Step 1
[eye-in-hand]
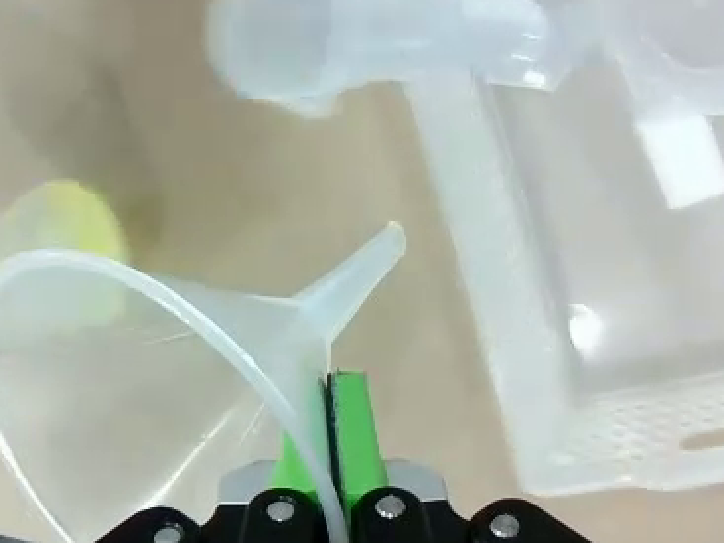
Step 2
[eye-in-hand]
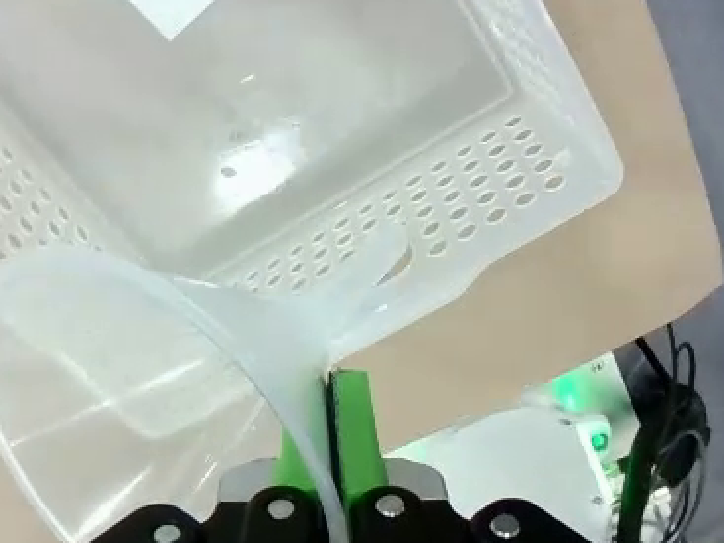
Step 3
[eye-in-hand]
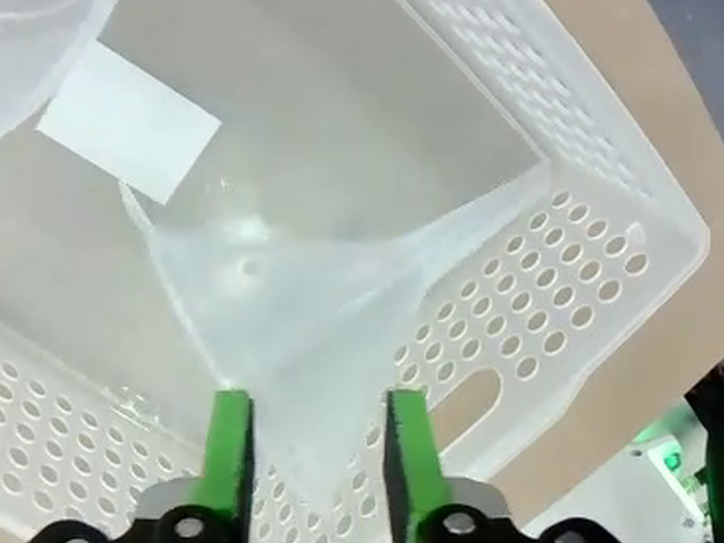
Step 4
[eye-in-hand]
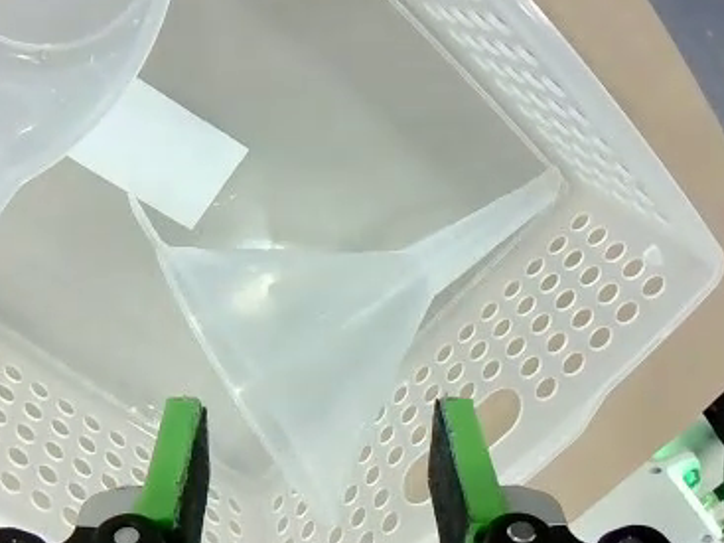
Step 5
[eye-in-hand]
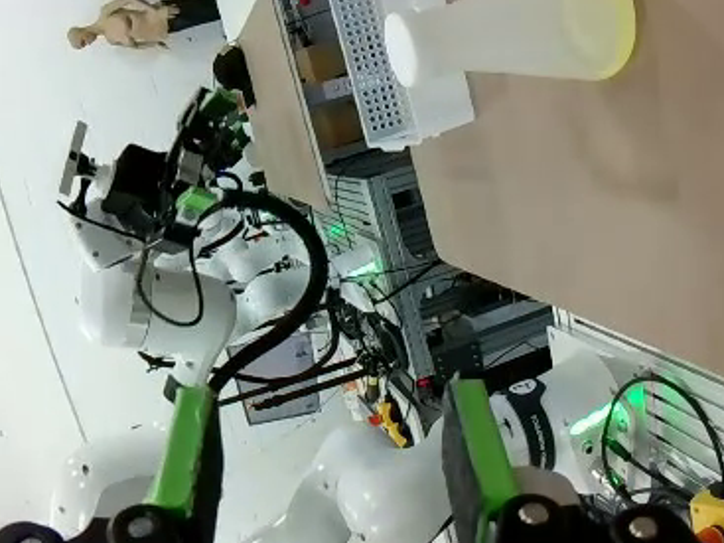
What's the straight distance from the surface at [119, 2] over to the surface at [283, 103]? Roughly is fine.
101 inches.
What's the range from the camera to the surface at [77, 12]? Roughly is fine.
150 inches.
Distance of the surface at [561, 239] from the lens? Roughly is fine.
27 inches.
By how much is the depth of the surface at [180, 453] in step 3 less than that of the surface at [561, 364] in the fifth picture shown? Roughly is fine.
26 inches.
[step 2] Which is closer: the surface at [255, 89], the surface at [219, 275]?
The surface at [255, 89].
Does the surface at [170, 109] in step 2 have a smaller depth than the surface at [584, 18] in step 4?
No.
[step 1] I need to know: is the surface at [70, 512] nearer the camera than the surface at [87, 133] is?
Yes.
